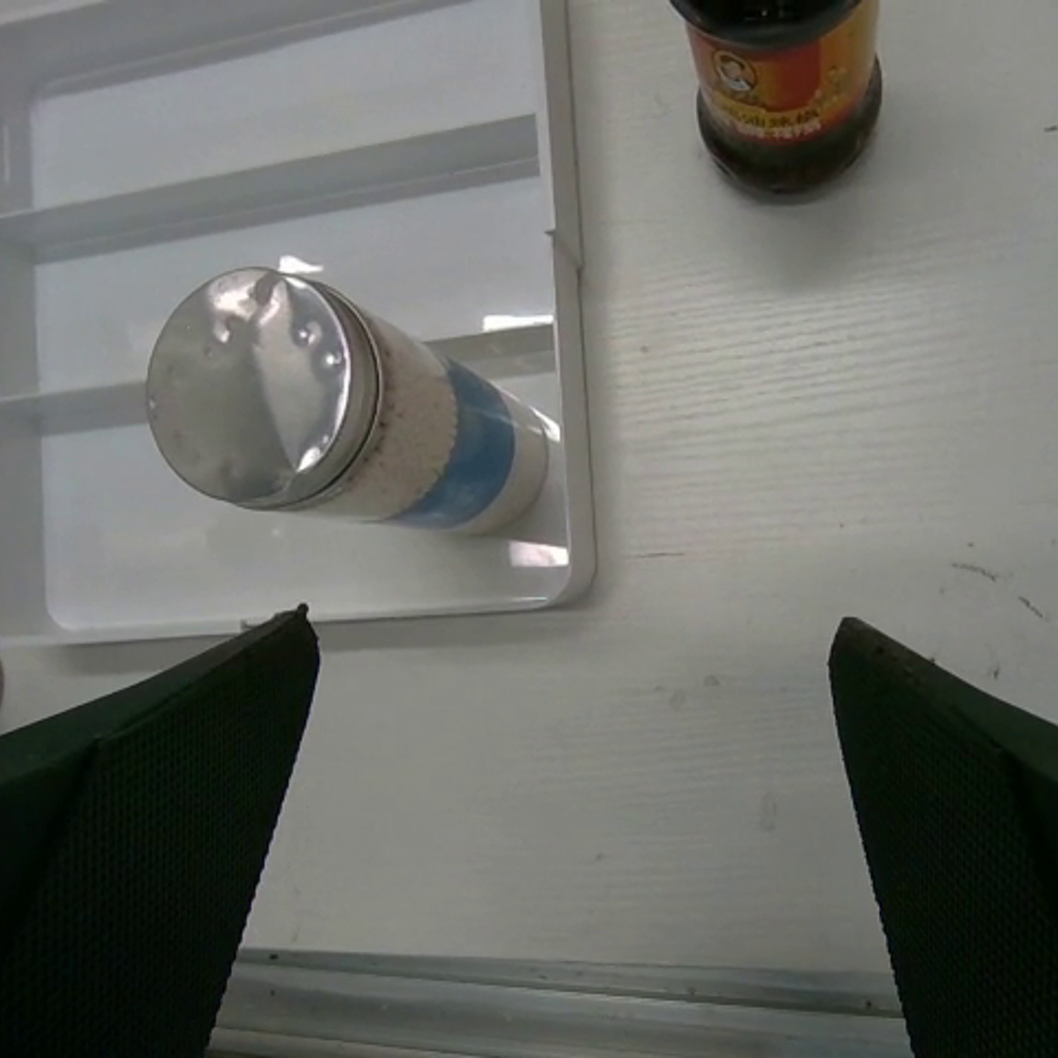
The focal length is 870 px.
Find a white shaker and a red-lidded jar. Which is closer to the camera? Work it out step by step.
White shaker: pixel (289, 402), depth ≈ 20.0 cm
Red-lidded jar: pixel (790, 67), depth ≈ 24.6 cm
Comparison: 20.0 < 24.6
Answer: white shaker
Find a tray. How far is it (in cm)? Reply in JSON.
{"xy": [148, 148], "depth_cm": 39.1}
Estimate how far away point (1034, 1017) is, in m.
0.080
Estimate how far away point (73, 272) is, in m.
0.398
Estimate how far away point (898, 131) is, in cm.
32.0
